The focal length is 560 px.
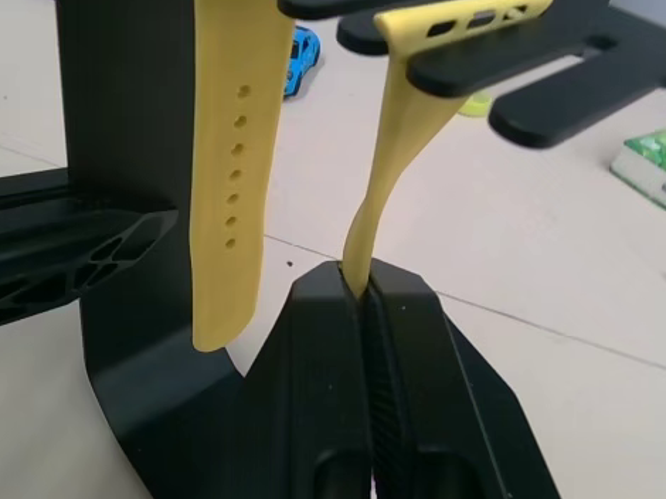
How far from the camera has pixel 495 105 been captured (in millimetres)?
61

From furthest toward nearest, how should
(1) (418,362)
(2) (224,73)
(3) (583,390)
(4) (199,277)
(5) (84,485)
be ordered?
(3) (583,390) → (5) (84,485) → (4) (199,277) → (2) (224,73) → (1) (418,362)

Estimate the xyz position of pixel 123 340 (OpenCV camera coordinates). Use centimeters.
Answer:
(-7.2, 3.2, 18.9)

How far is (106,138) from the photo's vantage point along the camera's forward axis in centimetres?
12.6

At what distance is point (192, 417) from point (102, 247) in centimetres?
9.2

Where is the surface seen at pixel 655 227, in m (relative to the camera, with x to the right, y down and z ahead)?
(0.209, -0.015, 0.376)

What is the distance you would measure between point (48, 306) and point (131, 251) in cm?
2.5

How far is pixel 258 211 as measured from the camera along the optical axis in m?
0.122

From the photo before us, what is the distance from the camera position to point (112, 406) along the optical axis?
0.194 meters

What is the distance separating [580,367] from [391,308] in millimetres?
226

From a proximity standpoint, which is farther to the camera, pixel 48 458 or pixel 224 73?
pixel 48 458

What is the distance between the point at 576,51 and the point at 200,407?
177 mm

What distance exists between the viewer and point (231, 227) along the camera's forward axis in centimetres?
12.0

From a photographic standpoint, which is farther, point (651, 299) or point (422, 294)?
point (651, 299)

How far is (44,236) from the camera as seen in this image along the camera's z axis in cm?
12.3

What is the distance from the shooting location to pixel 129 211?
0.141 meters

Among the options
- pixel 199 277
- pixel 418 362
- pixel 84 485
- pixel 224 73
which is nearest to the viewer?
pixel 418 362

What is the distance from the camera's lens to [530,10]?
70mm

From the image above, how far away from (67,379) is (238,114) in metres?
0.154

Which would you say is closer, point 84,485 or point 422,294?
point 422,294

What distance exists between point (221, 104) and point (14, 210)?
0.065 metres

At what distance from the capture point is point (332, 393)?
0.062 m

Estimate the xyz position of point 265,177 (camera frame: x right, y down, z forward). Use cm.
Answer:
(-1.4, -1.5, 11.6)
